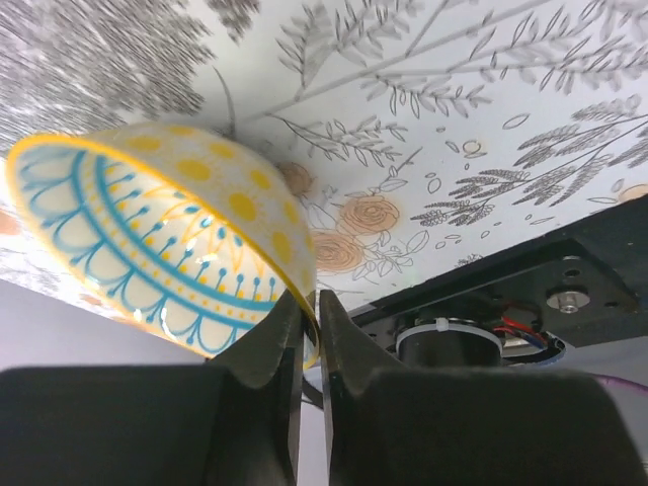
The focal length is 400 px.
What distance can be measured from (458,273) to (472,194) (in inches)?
2.52

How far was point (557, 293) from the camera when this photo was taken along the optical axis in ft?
0.698

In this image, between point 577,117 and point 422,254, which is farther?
point 422,254

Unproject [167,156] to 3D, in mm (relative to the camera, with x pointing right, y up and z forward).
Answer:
(-40, 25, 108)

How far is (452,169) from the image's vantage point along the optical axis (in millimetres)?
153

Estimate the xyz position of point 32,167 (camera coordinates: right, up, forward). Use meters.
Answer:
(-0.095, 0.027, 0.132)

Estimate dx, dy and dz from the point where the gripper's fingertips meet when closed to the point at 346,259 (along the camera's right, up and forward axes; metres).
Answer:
(0.018, 0.011, 0.070)

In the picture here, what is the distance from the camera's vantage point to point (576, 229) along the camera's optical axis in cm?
17.0

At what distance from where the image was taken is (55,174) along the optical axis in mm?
142

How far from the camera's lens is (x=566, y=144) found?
0.135 metres

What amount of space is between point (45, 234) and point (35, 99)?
5.6 cm

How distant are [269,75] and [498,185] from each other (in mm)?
97

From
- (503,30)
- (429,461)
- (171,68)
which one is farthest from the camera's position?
(171,68)

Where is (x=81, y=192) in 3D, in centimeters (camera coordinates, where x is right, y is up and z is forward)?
(-9.3, 2.1, 15.7)

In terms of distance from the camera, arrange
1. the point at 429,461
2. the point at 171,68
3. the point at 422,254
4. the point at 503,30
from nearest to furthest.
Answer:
the point at 429,461, the point at 503,30, the point at 171,68, the point at 422,254

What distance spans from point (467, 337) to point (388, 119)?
0.490 feet

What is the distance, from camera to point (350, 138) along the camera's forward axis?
14.9 cm

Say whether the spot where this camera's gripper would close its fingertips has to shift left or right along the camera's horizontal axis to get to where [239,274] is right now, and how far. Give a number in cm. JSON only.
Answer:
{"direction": "left", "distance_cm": 3.6}

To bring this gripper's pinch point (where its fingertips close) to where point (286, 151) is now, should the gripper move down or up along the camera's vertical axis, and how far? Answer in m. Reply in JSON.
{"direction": "up", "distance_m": 0.056}

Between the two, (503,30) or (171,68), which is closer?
(503,30)

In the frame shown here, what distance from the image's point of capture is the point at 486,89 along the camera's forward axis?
0.124 metres

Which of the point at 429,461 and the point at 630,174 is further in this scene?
the point at 630,174

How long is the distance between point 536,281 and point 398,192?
0.098 metres

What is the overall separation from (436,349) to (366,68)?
16.7 cm

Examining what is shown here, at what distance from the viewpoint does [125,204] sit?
174 millimetres

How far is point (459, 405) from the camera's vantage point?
0.032 m

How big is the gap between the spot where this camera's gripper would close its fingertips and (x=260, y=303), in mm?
48
